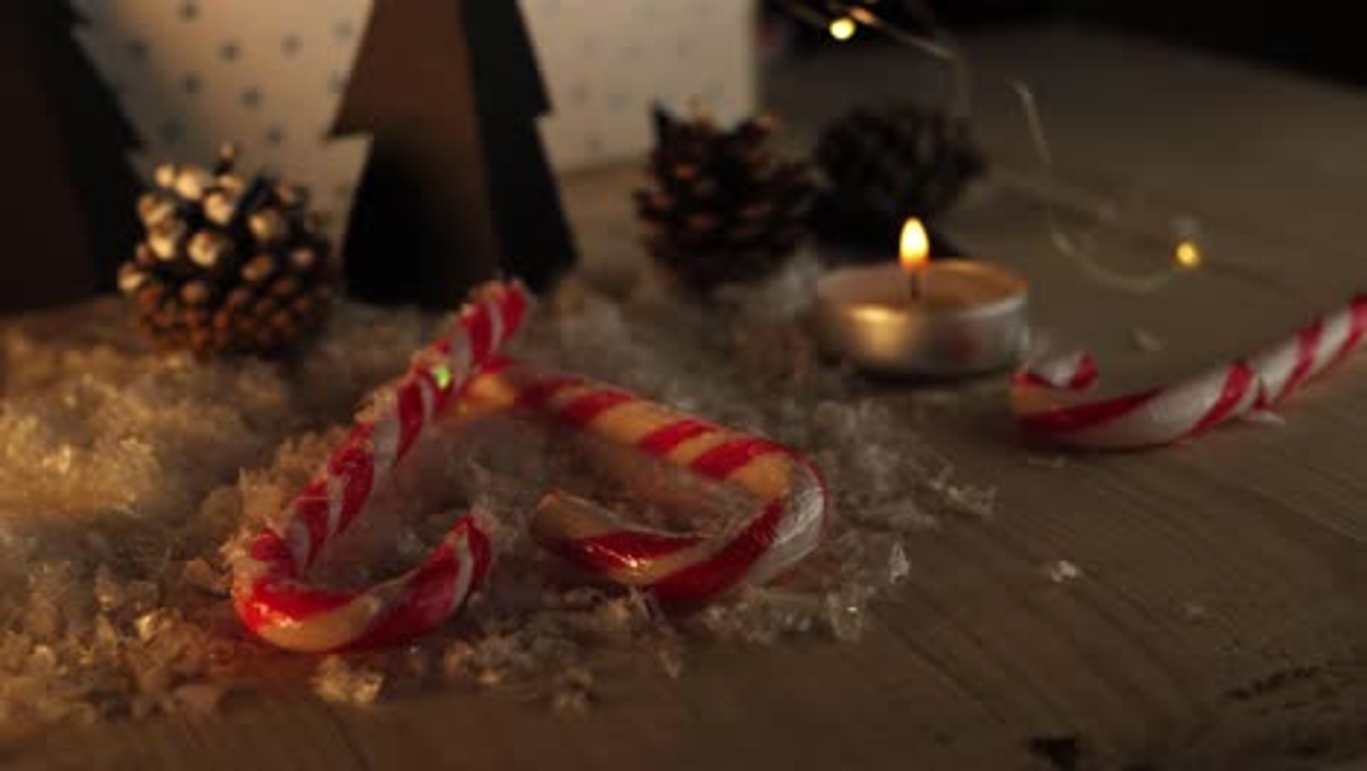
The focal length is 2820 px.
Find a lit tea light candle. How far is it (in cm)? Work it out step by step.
Pixel: (924, 313)
Edge pixels: (813, 308), (1026, 319)
Size in pixels = √((1026 - 813)² + (319 - 308)²) = 213 px
Real size ≈ 3.9 cm
Depth = focal length · real size / size in pixels = 2820 · 3.9 / 213 = 51.6 cm
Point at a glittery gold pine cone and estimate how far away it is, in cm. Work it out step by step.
Pixel: (229, 264)
Edge pixels: (138, 214), (328, 308)
Size in pixels = √((328 - 138)² + (308 - 214)²) = 212 px
Real size ≈ 3.9 cm
Depth = focal length · real size / size in pixels = 2820 · 3.9 / 212 = 51.9 cm
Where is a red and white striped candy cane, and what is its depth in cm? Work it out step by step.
Pixel: (349, 497)
Edge pixels: (296, 649), (506, 284)
Size in pixels = √((506 - 296)² + (649 - 284)²) = 421 px
Real size ≈ 6.5 cm
Depth = focal length · real size / size in pixels = 2820 · 6.5 / 421 = 43.5 cm
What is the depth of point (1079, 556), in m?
0.449
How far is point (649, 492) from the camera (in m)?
0.468
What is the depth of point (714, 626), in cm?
43.1
